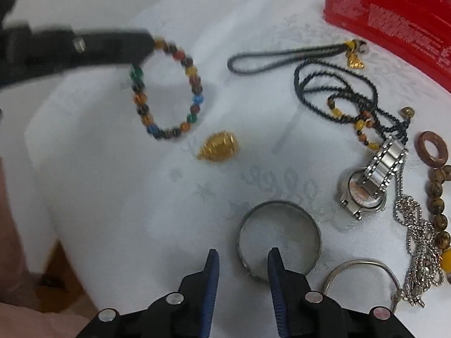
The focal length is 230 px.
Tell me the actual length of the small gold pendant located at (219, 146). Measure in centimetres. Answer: 2.9
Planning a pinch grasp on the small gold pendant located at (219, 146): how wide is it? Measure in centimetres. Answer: 1.9
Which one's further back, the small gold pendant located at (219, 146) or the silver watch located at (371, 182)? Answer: small gold pendant
